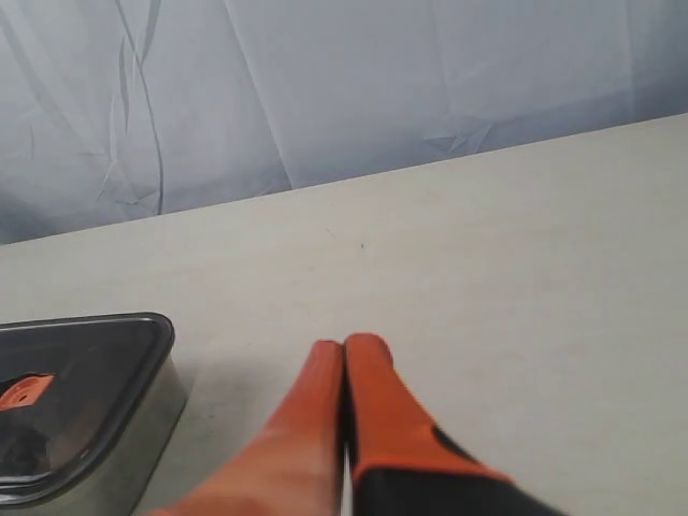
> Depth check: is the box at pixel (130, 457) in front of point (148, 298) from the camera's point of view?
Yes.
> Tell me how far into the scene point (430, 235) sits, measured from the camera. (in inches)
21 in.
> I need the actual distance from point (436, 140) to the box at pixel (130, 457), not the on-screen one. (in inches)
21 in.
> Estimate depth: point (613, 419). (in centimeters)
31 cm.
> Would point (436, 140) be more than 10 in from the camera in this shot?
Yes.
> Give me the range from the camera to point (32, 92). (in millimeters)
741 mm.
